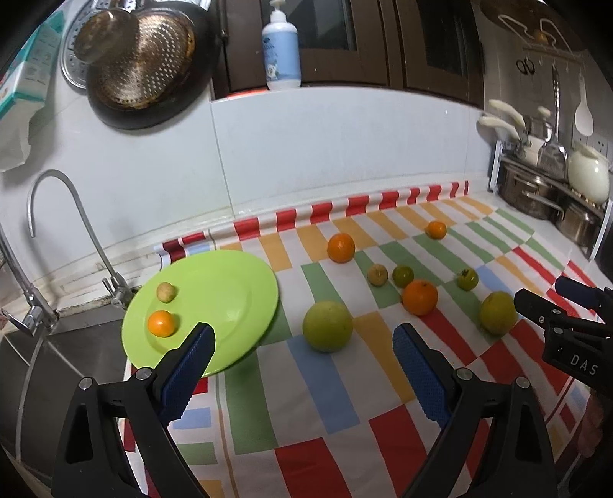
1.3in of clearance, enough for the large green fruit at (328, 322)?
No

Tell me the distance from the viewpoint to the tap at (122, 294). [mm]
293mm

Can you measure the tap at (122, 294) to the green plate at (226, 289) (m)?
0.188m

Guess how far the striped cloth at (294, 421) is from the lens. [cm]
16.6cm

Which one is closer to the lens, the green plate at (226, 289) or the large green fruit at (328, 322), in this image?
The large green fruit

